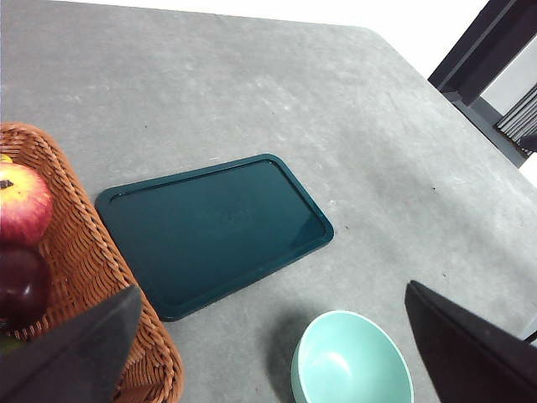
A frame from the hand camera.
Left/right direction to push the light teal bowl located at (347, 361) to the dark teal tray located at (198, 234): left.
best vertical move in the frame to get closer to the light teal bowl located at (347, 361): down
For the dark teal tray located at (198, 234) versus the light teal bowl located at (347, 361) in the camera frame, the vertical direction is up.
